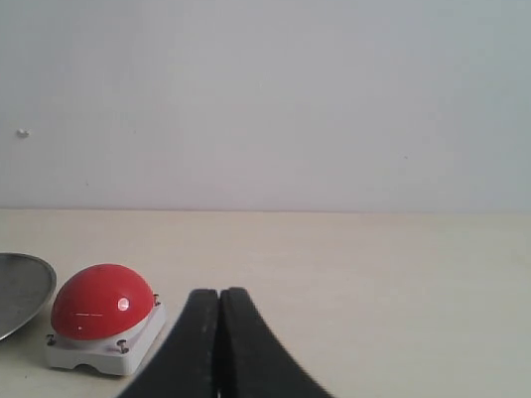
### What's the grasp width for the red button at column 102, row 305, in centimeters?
10

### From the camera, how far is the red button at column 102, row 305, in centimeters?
42

